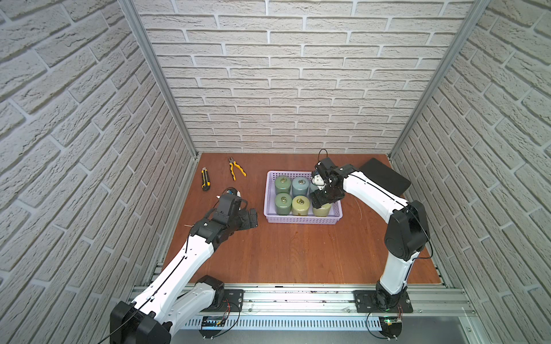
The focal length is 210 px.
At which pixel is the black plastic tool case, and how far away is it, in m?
(387, 175), 1.071 m
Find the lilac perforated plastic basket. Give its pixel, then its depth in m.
(288, 200), 0.929 m
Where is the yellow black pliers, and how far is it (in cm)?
(232, 162), 116.3 cm
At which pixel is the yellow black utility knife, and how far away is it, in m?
(206, 185), 1.068 m
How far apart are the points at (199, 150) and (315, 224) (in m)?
0.810
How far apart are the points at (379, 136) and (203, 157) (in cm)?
102.3
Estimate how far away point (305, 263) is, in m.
0.844
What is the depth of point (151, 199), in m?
0.865
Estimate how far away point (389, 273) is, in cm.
61.8
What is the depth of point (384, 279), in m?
0.648
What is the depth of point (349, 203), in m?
1.028
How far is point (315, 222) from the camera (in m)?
0.929
